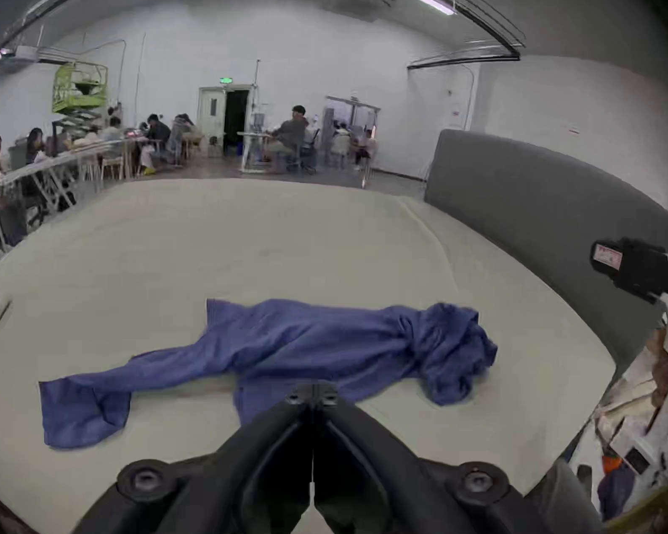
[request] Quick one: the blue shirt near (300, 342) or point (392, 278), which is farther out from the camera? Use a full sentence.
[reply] Measured from the camera, the farther of point (392, 278) and the blue shirt near (300, 342) is point (392, 278).
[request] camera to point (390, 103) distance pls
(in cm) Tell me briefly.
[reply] Point (390, 103) appears at a camera distance of 619.8 cm.
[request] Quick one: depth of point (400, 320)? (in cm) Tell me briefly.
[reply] The range from the camera to point (400, 320) is 31.0 cm.
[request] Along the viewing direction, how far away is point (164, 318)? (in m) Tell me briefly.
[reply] The distance from the camera to point (164, 318) is 0.297 m.
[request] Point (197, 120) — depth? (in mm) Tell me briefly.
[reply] The range from the camera to point (197, 120) is 5076 mm.
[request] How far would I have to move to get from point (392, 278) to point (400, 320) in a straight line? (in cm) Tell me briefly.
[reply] The distance of point (392, 278) from point (400, 320) is about 22.0 cm.
